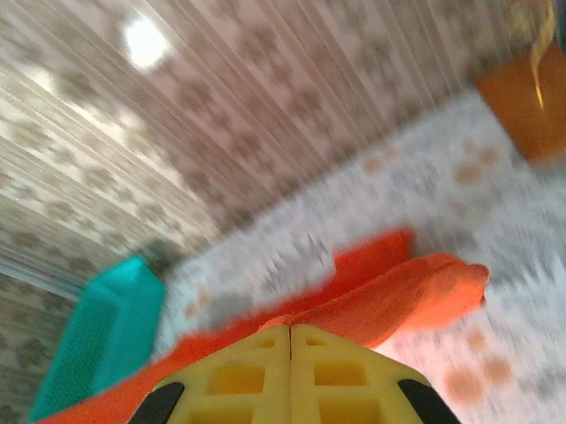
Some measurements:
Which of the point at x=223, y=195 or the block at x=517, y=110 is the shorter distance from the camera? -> the block at x=517, y=110
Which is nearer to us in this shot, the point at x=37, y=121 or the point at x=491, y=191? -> the point at x=491, y=191
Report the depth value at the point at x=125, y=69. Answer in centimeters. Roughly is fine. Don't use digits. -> fifty-six centimetres
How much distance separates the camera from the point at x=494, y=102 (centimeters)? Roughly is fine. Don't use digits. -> fifty-six centimetres
